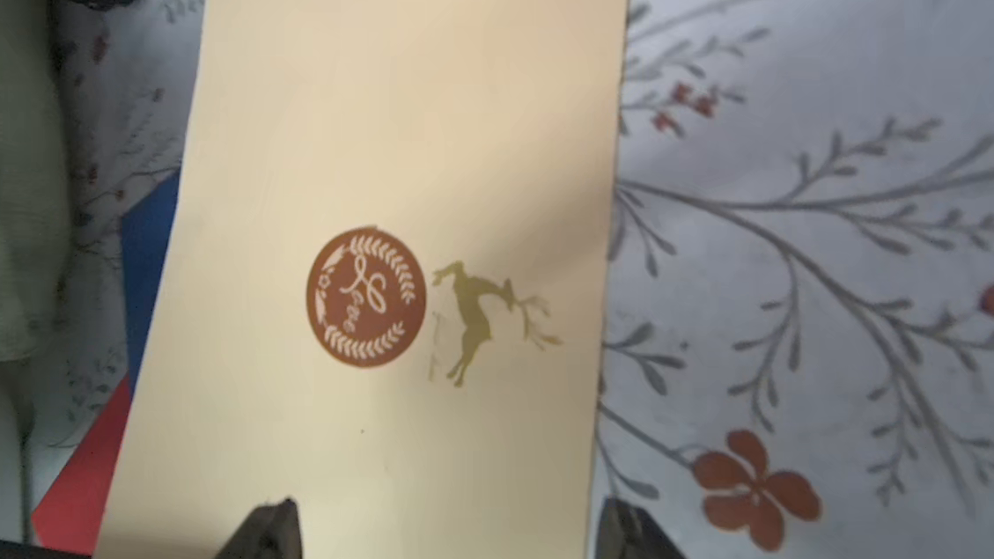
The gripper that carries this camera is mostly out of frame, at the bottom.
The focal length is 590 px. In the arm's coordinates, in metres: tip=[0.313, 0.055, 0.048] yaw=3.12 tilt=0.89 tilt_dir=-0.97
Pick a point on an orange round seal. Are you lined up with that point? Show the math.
Orange round seal: pixel (368, 278)
Where the gripper would land if it went straight down: (555, 499)
Error right in the picture ≈ -0.041 m
Error up in the picture ≈ 0.044 m
Picture right, in the arm's axes = (cos(yaw), sin(yaw)) = (cos(3.12), sin(3.12)) = (-1.000, 0.022)
Picture up, in the arm's axes = (-sin(yaw), cos(yaw)) = (-0.022, -1.000)
Move = error right * picture right + error up * picture up = -0.041 * (-1.000, 0.022) + 0.044 * (-0.022, -1.000) = (0.040, -0.045) m
New position = tip + move = (0.313, 0.055) + (0.040, -0.045) = (0.353, 0.010) m
Distance to move = sqrt(0.040^2 + (-0.045)^2) = 0.060 m
Lined up (within 0.02 m)? 0.060 >= 0.02, so no
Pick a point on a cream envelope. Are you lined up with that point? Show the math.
Cream envelope: pixel (374, 359)
Where the gripper would land if it went straight down: (555, 499)
Error right in the picture ≈ -0.040 m
Error up in the picture ≈ 0.026 m
Picture right, in the arm's axes = (cos(yaw), sin(yaw)) = (cos(3.12), sin(3.12)) = (-1.000, 0.022)
Picture up, in the arm's axes = (-sin(yaw), cos(yaw)) = (-0.022, -1.000)
Move = error right * picture right + error up * picture up = -0.040 * (-1.000, 0.022) + 0.026 * (-0.022, -1.000) = (0.039, -0.027) m
New position = tip + move = (0.313, 0.055) + (0.039, -0.027) = (0.352, 0.028) m
Distance to move = sqrt(0.039^2 + (-0.027)^2) = 0.047 m
Lined up (within 0.02 m)? 0.047 >= 0.02, so no
